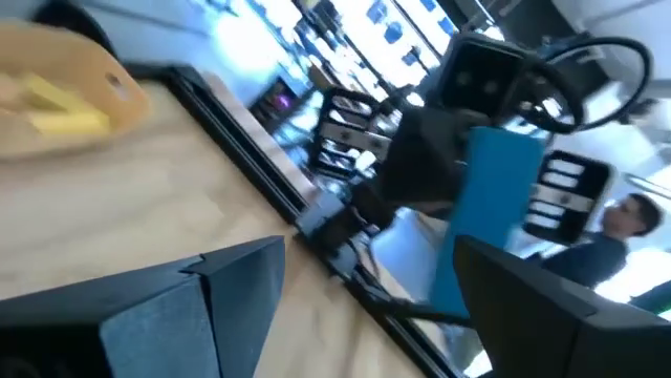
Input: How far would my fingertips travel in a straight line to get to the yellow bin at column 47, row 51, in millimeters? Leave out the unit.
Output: 397
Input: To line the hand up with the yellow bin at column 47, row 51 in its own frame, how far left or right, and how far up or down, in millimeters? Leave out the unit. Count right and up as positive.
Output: [-294, 72]
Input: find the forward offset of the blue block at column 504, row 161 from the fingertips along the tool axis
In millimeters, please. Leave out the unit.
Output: 36
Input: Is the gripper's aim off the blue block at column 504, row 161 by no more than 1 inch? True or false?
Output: false
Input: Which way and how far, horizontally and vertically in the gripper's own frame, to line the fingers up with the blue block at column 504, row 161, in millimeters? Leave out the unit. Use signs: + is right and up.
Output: [57, 21]
